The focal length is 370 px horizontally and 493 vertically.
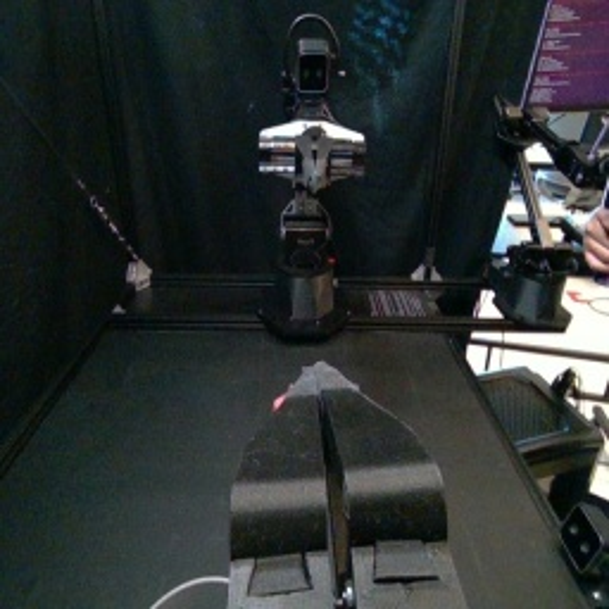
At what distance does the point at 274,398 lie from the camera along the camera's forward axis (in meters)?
0.629

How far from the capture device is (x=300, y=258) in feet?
2.496

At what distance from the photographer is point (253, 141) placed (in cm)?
97.3

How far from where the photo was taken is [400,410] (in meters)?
0.614

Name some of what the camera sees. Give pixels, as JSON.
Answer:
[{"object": "shrimp", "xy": [279, 403]}]
